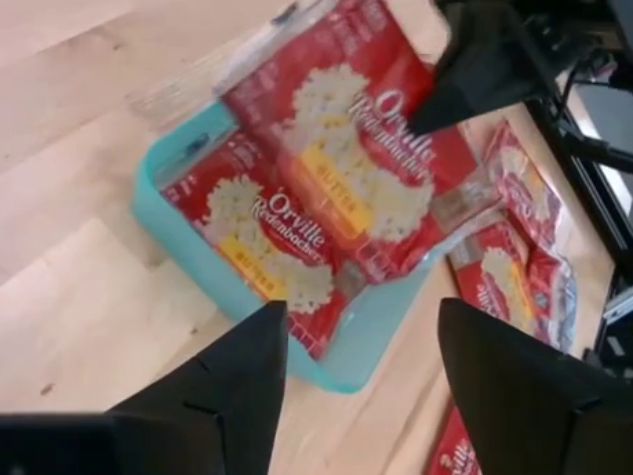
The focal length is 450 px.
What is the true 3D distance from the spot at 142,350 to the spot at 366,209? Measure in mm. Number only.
157
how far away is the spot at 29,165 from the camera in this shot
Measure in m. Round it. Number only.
0.25
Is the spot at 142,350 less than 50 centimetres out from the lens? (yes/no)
yes
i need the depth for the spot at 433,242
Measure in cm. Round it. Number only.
28
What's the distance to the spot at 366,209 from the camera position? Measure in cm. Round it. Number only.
27
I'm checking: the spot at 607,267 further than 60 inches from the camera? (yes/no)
no
